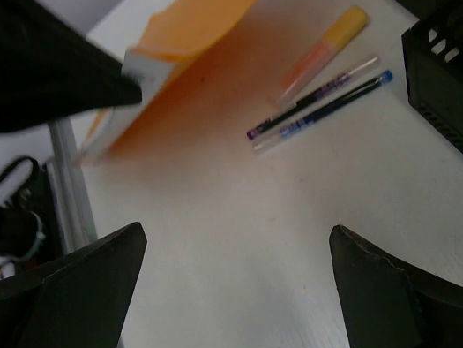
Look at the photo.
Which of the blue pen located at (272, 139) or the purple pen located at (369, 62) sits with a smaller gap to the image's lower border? the blue pen
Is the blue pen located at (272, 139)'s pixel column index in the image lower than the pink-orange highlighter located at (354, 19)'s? yes
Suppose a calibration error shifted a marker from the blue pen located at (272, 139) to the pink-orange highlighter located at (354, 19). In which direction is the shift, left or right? right
